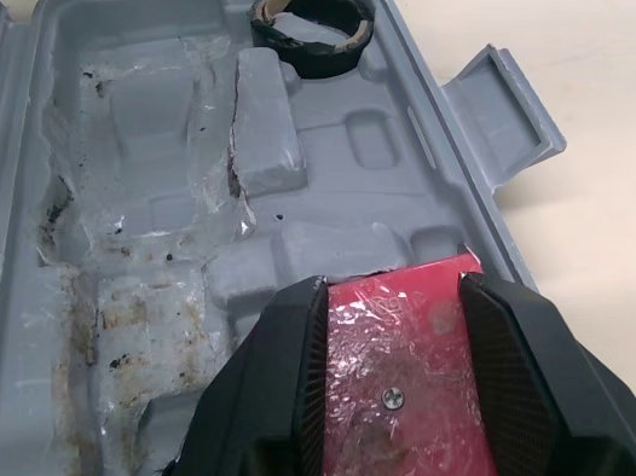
true distance the surface at 629,400 to the tape measure at pixel 402,364 ... 0.04 metres
the surface at 243,57 camera range ... 0.16 metres
camera range to the surface at 305,183 ... 0.14 metres
deeper object, the tape measure at pixel 402,364 vs the surface at 612,326 ... The surface at 612,326
depth gap the surface at 312,69 vs the surface at 582,279 ... 0.03 metres
distance camera to the surface at 629,400 ... 0.06 metres
viewer distance to the surface at 79,301 ... 0.12 metres
